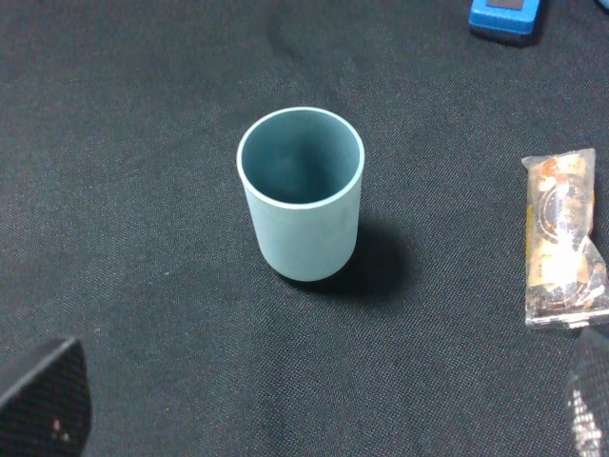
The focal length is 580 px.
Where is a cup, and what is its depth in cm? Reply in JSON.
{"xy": [301, 154], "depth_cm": 36.1}
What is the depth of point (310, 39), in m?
0.512
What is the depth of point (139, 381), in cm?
35.3
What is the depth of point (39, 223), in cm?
41.8
